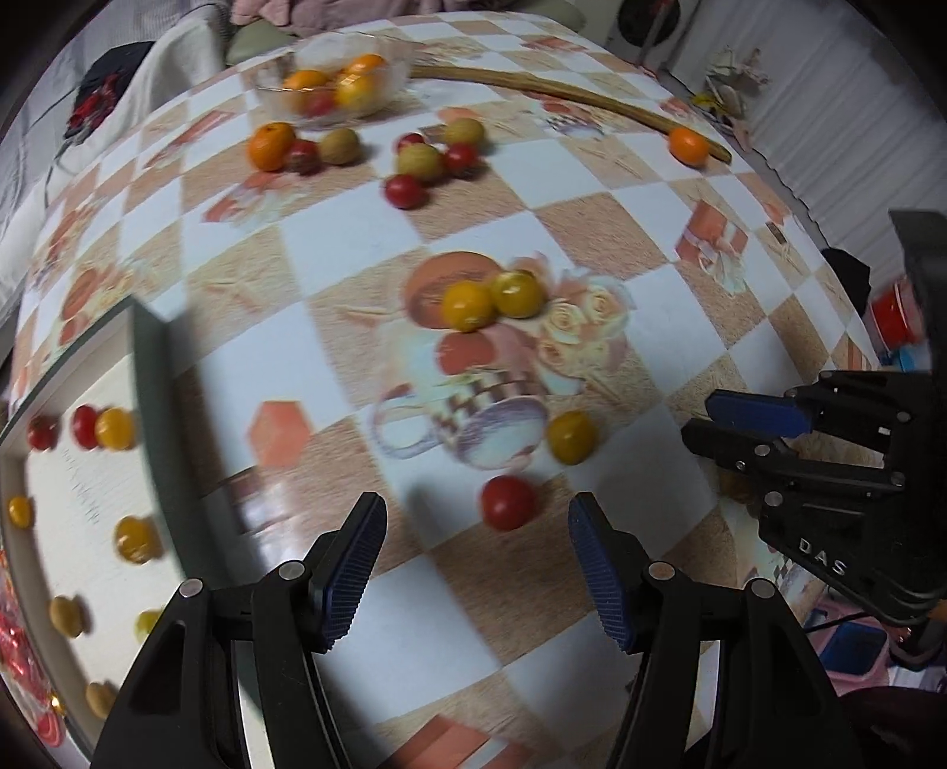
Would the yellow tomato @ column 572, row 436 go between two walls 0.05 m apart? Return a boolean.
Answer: true
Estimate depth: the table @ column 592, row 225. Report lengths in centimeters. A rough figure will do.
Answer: roughly 19 cm
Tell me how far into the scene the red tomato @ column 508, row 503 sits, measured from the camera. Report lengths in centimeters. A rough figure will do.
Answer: roughly 13 cm
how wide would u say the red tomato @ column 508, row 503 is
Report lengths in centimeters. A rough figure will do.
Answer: roughly 2 cm
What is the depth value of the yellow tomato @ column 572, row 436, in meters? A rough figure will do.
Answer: roughly 0.14 m
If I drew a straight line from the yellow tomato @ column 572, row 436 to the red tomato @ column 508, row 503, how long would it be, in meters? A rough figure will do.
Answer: roughly 0.04 m
